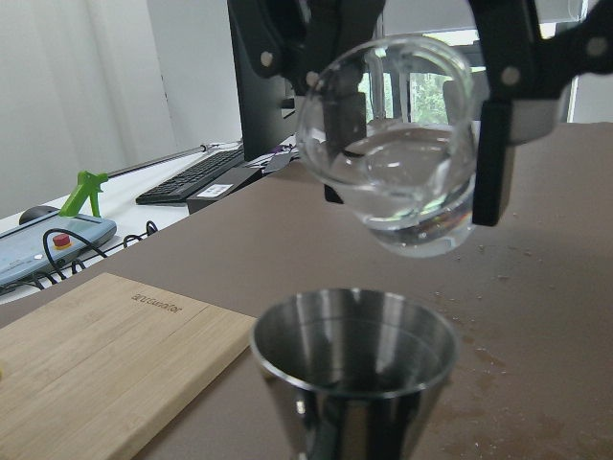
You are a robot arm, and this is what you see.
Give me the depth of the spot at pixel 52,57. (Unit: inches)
The camera is 90.7 in from the spot at pixel 52,57.
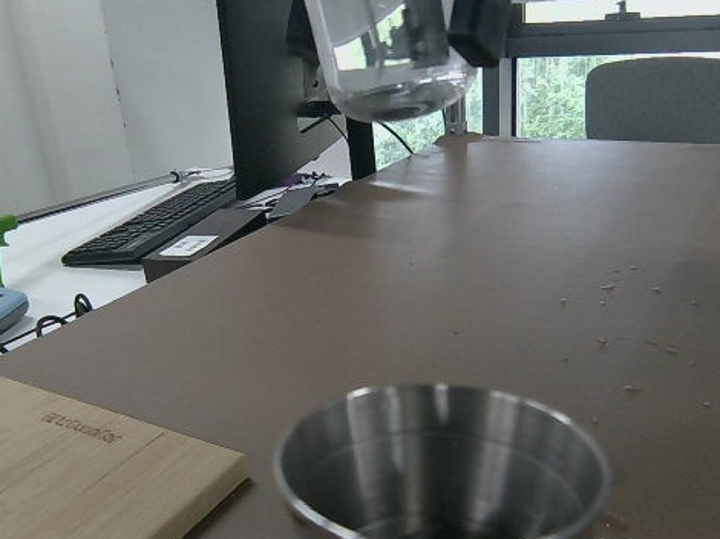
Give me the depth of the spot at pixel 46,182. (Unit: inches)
The camera is 96.2 in from the spot at pixel 46,182.
